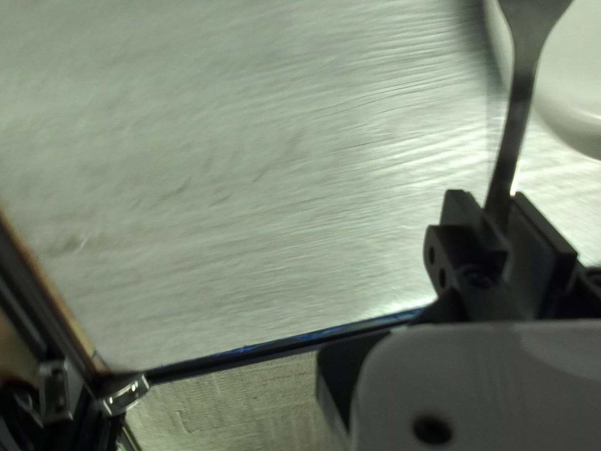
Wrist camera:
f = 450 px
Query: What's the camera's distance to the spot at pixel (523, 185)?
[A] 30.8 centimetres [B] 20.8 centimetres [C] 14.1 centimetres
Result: [A] 30.8 centimetres
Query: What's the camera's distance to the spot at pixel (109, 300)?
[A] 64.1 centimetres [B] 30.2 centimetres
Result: [B] 30.2 centimetres
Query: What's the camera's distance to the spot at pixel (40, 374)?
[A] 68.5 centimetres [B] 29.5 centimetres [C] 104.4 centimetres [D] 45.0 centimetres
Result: [B] 29.5 centimetres
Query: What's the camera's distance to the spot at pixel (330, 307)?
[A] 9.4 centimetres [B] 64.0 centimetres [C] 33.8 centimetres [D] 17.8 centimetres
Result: [C] 33.8 centimetres
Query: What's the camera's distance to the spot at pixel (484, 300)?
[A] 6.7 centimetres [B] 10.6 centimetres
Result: [B] 10.6 centimetres
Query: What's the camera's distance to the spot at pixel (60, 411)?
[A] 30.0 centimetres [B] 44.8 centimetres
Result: [A] 30.0 centimetres
